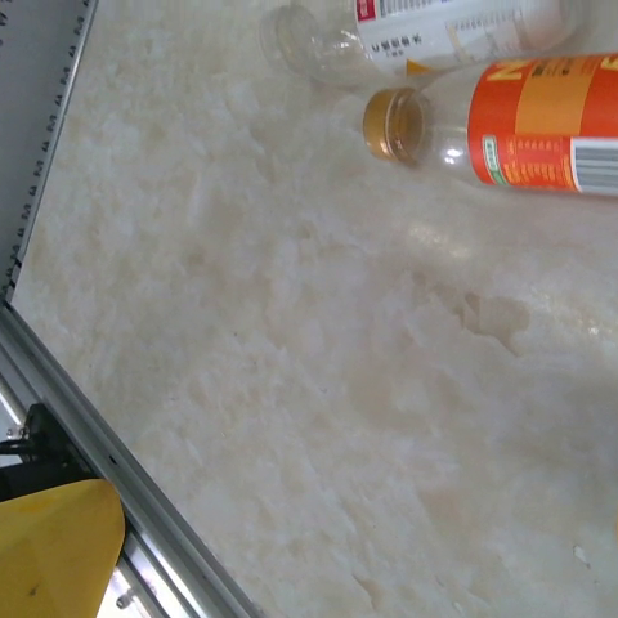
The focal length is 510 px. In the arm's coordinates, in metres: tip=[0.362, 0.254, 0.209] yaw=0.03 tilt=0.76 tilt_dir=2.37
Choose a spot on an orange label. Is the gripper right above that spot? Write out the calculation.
Orange label: at (554, 122)
Where the gripper would land: (579, 404)
Offset right in the picture ≈ 0.007 m (measured in the arm's xy plane; from this camera angle, the point appears left of the landing spot)
Offset up in the picture ≈ 0.122 m
Picture right, in the arm's axes = (cos(yaw), sin(yaw)) = (cos(0.03), sin(0.03)) = (1.000, 0.030)
Picture up, in the arm's axes = (-sin(yaw), cos(yaw)) = (-0.030, 1.000)
Move = offset right × picture right + offset up × picture up = 0.007 × (1.000, 0.030) + 0.122 × (-0.030, 1.000) = (0.003, 0.122) m
Target = tip + move = (0.362, 0.254) + (0.003, 0.122) = (0.365, 0.376) m
Length of the move = √(0.003² + 0.122²) = 0.122 m
Lined up (within 0.02 m)? 0.122 ≥ 0.02, so no
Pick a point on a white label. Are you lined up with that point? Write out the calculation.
White label: at (425, 32)
Where the gripper would land: (579, 404)
Offset right in the picture ≈ -0.057 m
Offset up in the picture ≈ 0.191 m
Picture right, in the arm's axes = (cos(yaw), sin(yaw)) = (cos(0.03), sin(0.03)) = (1.000, 0.030)
Picture up, in the arm's axes = (-sin(yaw), cos(yaw)) = (-0.030, 1.000)
Move = offset right × picture right + offset up × picture up = -0.057 × (1.000, 0.030) + 0.191 × (-0.030, 1.000) = (-0.063, 0.189) m
Target = tip + move = (0.362, 0.254) + (-0.063, 0.189) = (0.299, 0.443) m
Length of the move = √((-0.063)² + 0.189²) = 0.199 m
Lined up (within 0.02 m)? 0.199 ≥ 0.02, so no
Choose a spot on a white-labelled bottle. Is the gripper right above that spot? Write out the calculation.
White-labelled bottle: at (331, 52)
Where the gripper would land: (579, 404)
Offset right in the picture ≈ -0.151 m
Offset up in the picture ≈ 0.234 m
Picture right, in the arm's axes = (cos(yaw), sin(yaw)) = (cos(0.03), sin(0.03)) = (1.000, 0.030)
Picture up, in the arm's axes = (-sin(yaw), cos(yaw)) = (-0.030, 1.000)
Move = offset right × picture right + offset up × picture up = -0.151 × (1.000, 0.030) + 0.234 × (-0.030, 1.000) = (-0.158, 0.229) m
Target = tip + move = (0.362, 0.254) + (-0.158, 0.229) = (0.204, 0.483) m
Length of the move = √((-0.158)² + 0.229²) = 0.278 m
Lined up (within 0.02 m)? 0.278 ≥ 0.02, so no
